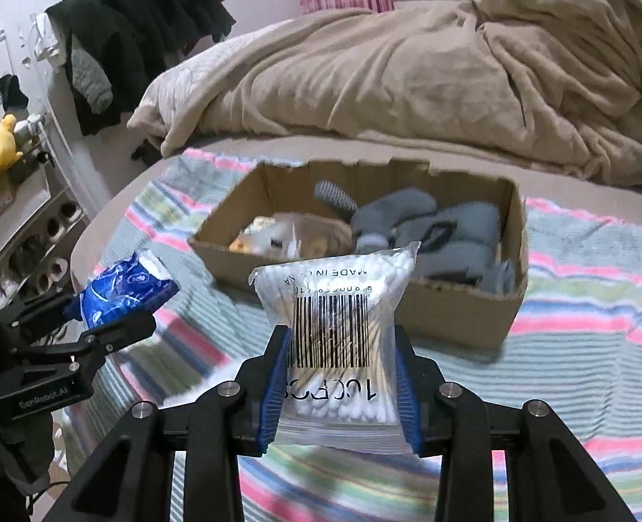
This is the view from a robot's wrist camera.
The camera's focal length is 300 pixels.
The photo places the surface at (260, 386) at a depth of 3 inches.
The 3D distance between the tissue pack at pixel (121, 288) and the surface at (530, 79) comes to 21 inches.
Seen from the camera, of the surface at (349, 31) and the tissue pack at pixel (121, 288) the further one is the surface at (349, 31).
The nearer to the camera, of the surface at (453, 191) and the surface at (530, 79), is the surface at (453, 191).
